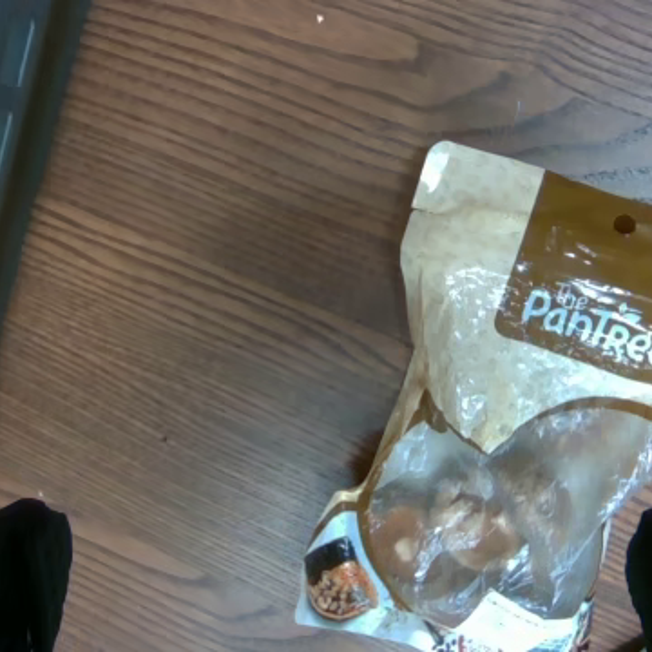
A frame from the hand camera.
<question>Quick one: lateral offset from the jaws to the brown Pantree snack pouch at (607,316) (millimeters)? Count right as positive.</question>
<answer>+96</answer>
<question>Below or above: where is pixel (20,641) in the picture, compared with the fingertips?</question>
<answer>below</answer>
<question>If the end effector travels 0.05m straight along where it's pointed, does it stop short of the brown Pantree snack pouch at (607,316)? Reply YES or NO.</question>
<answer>YES</answer>
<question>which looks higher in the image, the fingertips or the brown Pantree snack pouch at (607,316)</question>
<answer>the brown Pantree snack pouch at (607,316)</answer>
